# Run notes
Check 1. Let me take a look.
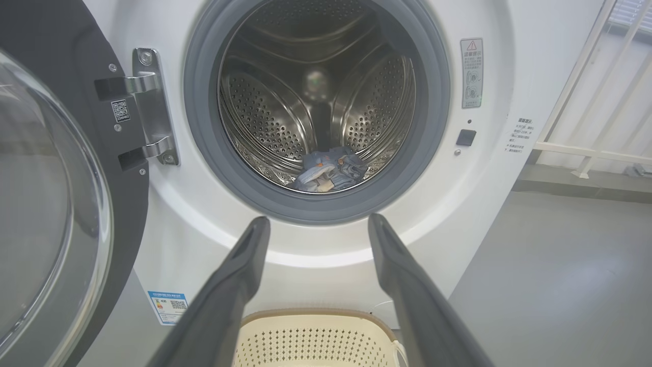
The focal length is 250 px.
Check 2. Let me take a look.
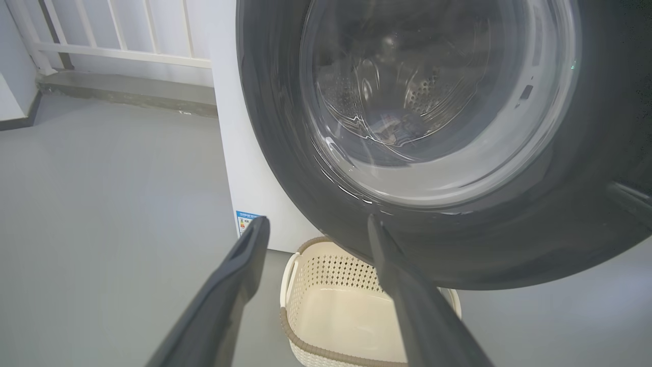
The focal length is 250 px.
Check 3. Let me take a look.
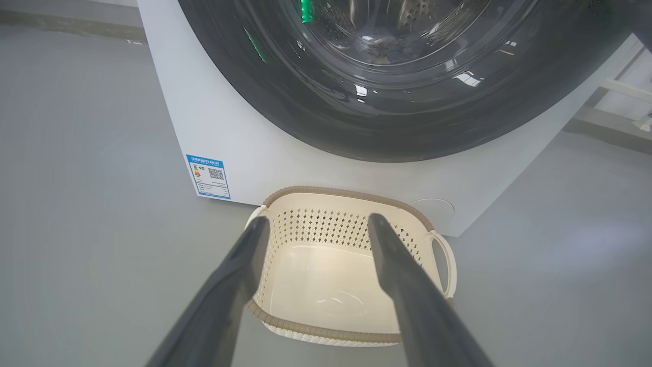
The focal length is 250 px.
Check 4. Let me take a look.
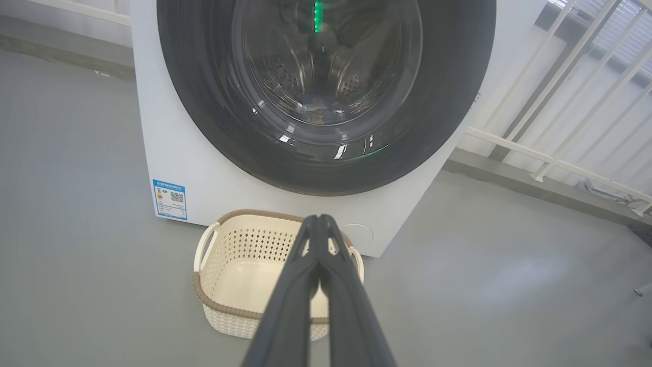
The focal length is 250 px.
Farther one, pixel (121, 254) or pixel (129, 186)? pixel (129, 186)
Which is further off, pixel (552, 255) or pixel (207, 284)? pixel (552, 255)
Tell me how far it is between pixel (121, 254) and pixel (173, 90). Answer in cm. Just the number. 36.6
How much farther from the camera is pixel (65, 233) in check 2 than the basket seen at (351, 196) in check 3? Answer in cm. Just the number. 16.2
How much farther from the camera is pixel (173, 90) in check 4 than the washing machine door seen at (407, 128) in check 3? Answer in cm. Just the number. 8.2
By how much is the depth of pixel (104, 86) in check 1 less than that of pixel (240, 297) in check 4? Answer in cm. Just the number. 29.3
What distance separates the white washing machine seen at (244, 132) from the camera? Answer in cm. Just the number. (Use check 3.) 39.4
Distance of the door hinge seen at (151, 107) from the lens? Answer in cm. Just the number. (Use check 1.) 27.3
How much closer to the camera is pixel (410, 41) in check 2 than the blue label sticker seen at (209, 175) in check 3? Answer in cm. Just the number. 10.8
